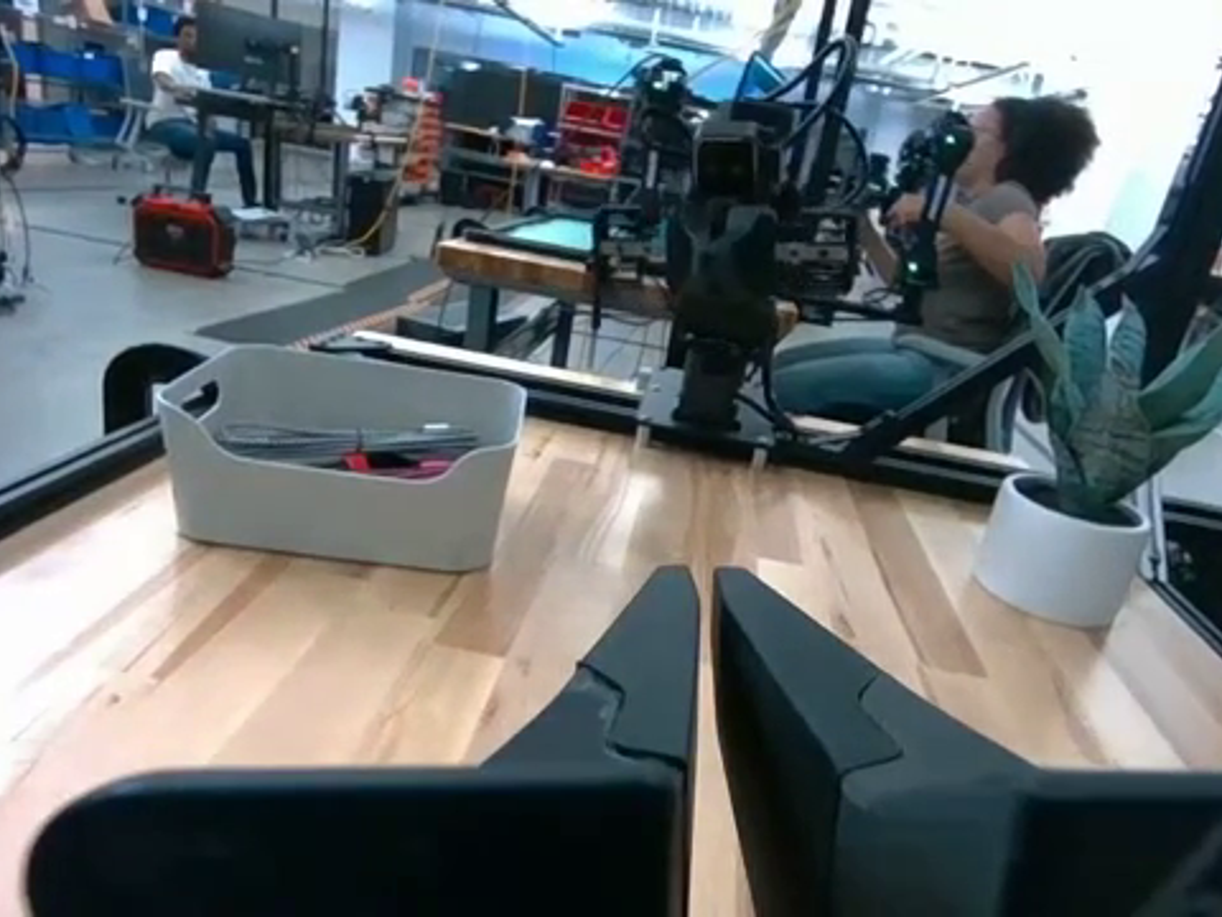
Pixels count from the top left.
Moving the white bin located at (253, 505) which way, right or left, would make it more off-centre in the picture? left
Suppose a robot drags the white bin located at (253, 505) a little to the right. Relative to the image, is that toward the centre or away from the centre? toward the centre
